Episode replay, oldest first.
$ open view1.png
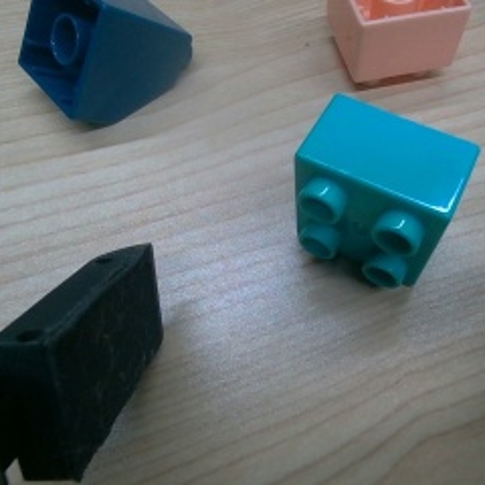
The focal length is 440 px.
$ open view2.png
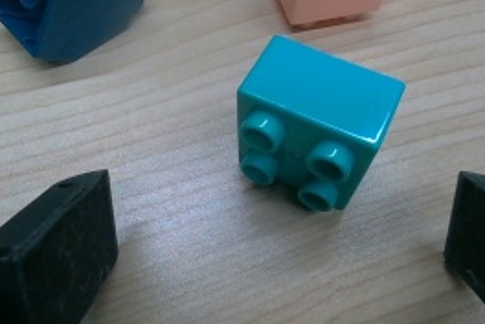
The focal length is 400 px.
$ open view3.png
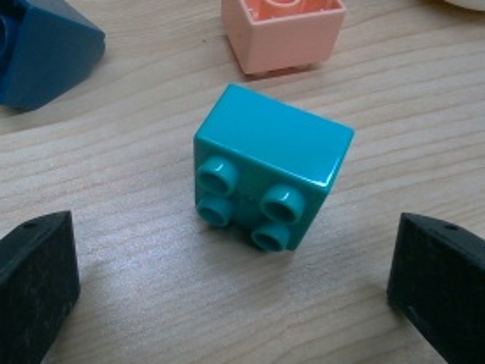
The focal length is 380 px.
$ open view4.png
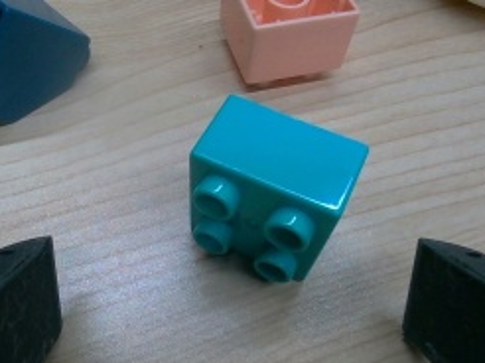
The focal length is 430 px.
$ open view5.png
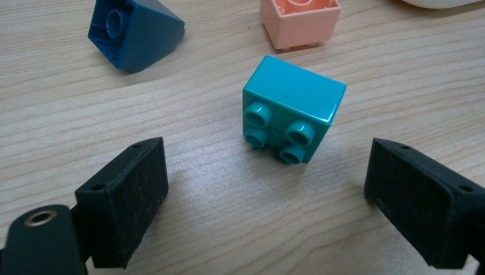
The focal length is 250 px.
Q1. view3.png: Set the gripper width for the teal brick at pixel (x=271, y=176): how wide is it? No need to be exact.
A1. 3 centimeters

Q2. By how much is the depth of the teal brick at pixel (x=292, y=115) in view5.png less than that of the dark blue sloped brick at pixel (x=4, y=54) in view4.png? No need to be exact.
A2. 3 centimeters

